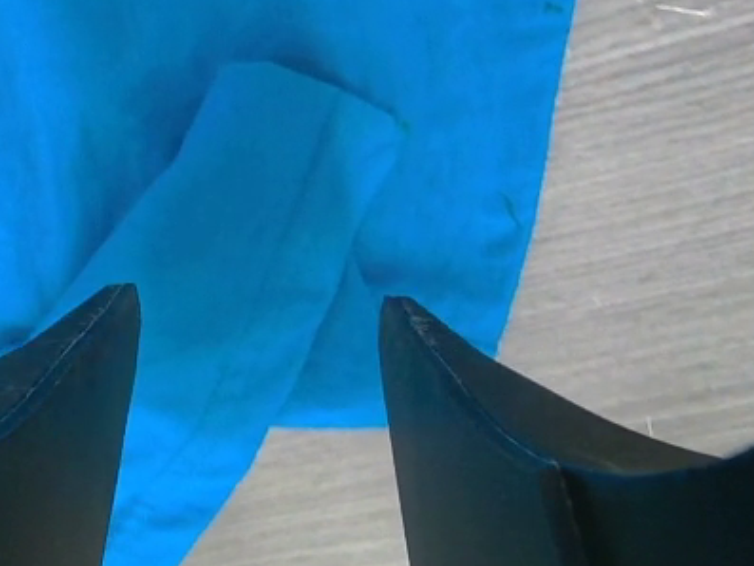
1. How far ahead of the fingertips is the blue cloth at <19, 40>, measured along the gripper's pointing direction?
63 millimetres.
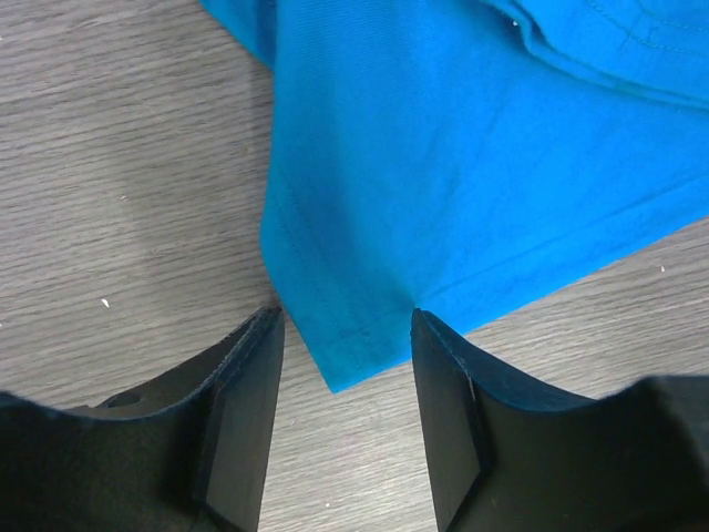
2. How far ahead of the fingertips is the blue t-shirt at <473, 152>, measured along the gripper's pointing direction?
35 millimetres.
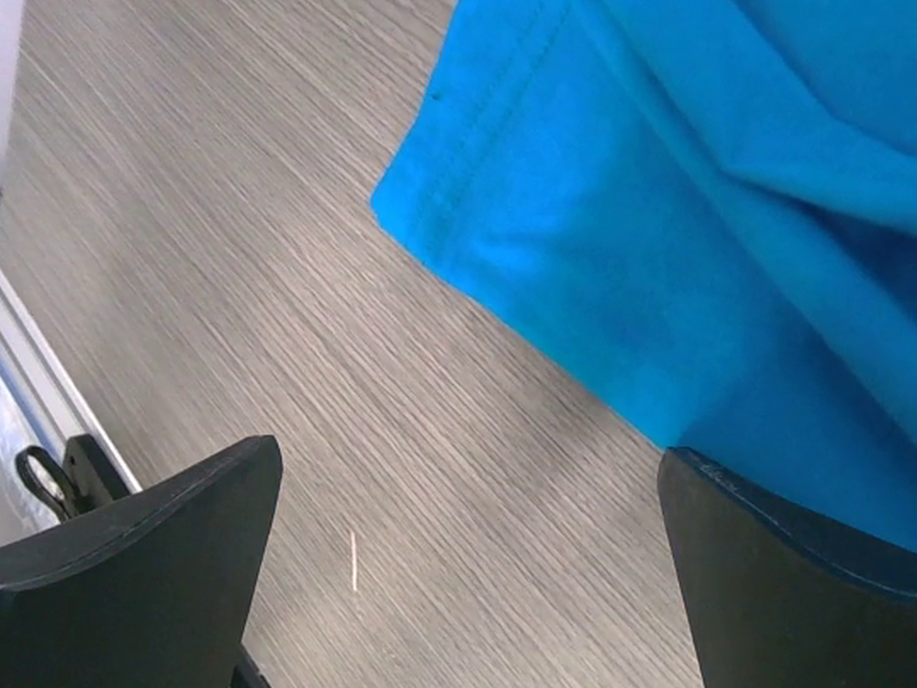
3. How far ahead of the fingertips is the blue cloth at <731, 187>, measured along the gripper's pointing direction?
34 millimetres.
